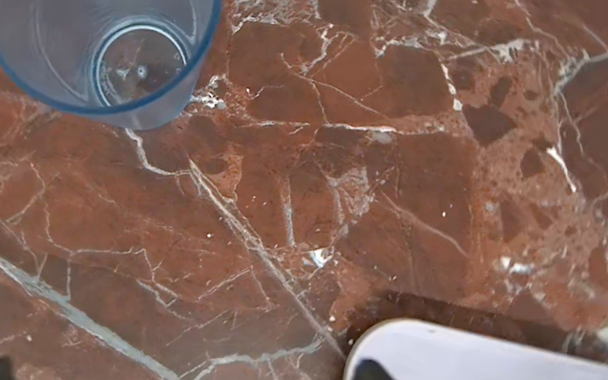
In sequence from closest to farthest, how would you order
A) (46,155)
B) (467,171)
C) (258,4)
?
(46,155) → (258,4) → (467,171)

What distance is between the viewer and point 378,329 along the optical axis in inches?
11.85

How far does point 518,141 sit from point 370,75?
0.095 m

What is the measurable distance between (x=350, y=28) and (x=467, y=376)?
0.652 feet

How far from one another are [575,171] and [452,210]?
78mm

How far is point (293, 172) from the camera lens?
306 mm

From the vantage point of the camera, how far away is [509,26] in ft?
1.097

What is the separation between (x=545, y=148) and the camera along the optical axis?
0.339 meters

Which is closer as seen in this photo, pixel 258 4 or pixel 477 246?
pixel 258 4

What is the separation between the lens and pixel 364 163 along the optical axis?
0.315 m

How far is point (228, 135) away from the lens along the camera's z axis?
0.296m

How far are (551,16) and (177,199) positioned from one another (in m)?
0.256

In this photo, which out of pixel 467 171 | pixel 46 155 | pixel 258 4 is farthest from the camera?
pixel 467 171

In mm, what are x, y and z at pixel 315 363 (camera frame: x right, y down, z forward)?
(3, 90, 309)

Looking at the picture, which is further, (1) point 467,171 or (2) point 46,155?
(1) point 467,171

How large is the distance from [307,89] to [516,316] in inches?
6.71

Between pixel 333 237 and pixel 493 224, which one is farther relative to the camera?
pixel 493 224

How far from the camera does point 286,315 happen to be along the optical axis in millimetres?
305

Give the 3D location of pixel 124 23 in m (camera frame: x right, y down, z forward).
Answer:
(-0.108, -0.095, 0.276)

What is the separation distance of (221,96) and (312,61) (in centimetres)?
6.0

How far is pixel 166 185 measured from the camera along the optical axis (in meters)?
0.289

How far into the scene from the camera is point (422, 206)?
323 mm

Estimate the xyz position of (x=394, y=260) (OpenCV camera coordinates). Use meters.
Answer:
(0.049, 0.036, 0.319)
